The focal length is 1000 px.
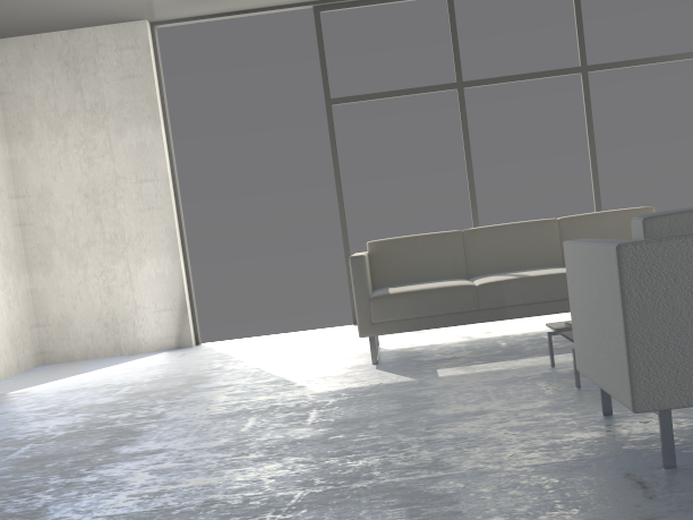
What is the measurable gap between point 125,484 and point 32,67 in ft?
17.6

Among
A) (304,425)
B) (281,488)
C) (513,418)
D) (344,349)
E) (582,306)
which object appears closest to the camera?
(281,488)

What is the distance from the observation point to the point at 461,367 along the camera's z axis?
484 cm

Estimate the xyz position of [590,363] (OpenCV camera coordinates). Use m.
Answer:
(0.75, 0.32, 3.05)

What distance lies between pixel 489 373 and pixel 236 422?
1.20 metres

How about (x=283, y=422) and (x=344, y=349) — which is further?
(x=344, y=349)

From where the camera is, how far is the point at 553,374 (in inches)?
169

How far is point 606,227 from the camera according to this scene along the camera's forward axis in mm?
5876

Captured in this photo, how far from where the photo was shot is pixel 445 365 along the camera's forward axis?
4.99 metres

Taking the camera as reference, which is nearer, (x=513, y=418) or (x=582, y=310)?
(x=582, y=310)

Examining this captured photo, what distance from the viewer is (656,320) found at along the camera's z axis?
252 cm

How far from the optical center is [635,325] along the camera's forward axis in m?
2.52

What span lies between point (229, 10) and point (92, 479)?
5.16 metres

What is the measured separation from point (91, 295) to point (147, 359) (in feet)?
2.98

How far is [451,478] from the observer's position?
2.74 meters

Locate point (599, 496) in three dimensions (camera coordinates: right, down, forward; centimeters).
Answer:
(61, 57, 238)

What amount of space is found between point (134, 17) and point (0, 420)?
3.67 metres

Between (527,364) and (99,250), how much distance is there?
4.22 meters

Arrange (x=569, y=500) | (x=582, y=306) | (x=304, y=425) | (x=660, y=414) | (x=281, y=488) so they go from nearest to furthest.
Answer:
(x=569, y=500)
(x=660, y=414)
(x=281, y=488)
(x=582, y=306)
(x=304, y=425)

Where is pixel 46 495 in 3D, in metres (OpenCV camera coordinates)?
(-0.95, 0.75, 3.19)

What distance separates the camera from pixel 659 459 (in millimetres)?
2648

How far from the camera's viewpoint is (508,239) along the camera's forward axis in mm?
5902

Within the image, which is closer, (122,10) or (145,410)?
(145,410)
